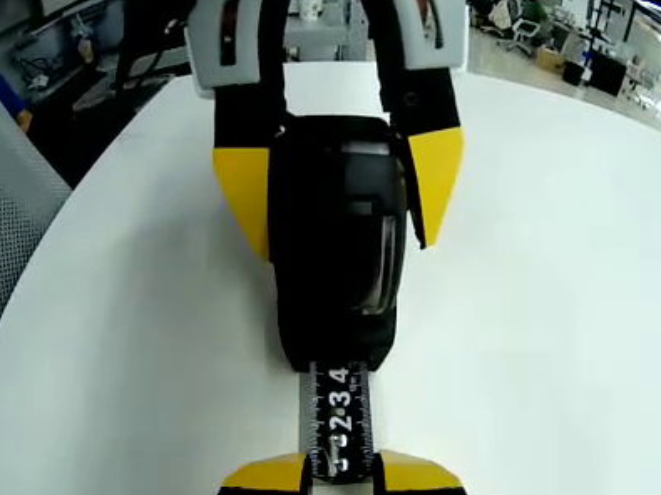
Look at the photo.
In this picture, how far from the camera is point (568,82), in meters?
3.070m.
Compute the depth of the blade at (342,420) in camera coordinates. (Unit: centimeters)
11.8cm.
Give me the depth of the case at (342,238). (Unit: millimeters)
112mm.
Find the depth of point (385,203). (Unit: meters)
0.110m.
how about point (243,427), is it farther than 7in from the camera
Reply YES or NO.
NO.
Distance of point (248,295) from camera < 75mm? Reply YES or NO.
NO.
